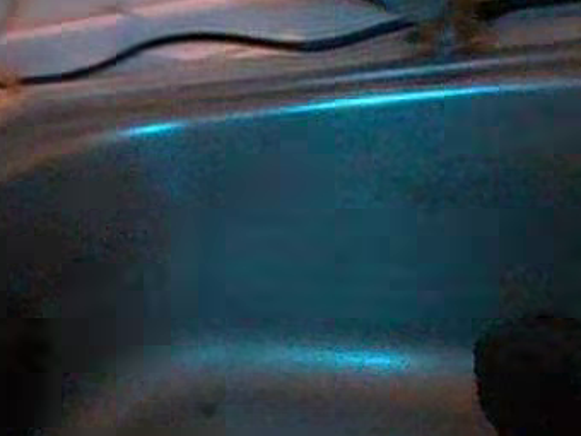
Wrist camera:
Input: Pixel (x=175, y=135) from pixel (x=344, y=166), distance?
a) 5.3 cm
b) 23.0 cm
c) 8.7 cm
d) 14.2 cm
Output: c
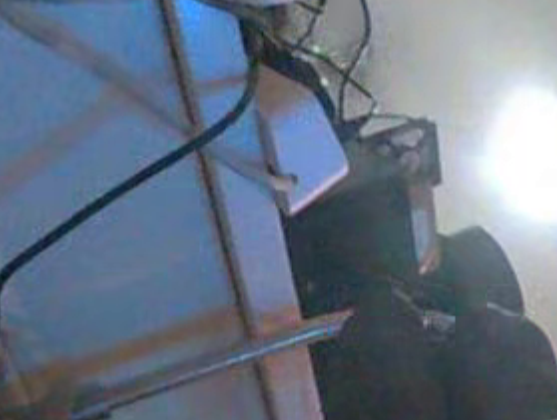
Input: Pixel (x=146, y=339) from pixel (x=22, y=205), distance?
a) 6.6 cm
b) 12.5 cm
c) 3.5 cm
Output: b
